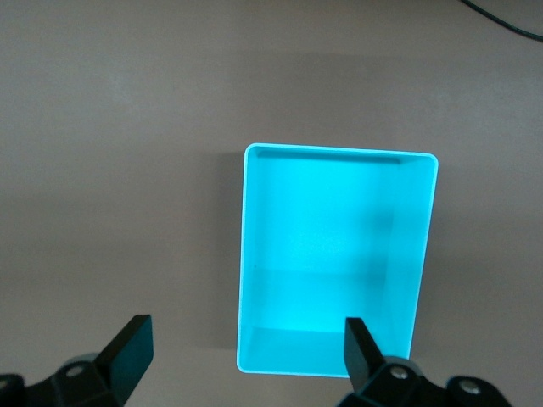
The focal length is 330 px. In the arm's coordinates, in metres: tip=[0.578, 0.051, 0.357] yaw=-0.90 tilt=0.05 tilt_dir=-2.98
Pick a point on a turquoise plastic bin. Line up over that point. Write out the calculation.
Turquoise plastic bin: pixel (336, 218)
Going straight down, the gripper lands at: (269, 207)
Gap right in the picture ≈ 0.105 m
Gap up in the picture ≈ -0.019 m
Picture right, in the arm's axes = (cos(yaw), sin(yaw)) = (cos(-0.90), sin(-0.90)) = (0.622, -0.783)
Picture up, in the arm's axes = (-sin(yaw), cos(yaw)) = (0.783, 0.622)
Move = gap right × picture right + gap up × picture up = 0.105 × (0.622, -0.783) + (-0.019) × (0.783, 0.622) = (0.050, -0.094) m
Target = tip + move = (0.578, 0.051) + (0.050, -0.094) = (0.628, -0.043) m
Length of the move = √(0.050² + (-0.094)²) = 0.106 m
Lined up already (within 0.02 m)? 0.106 ≥ 0.02, so no
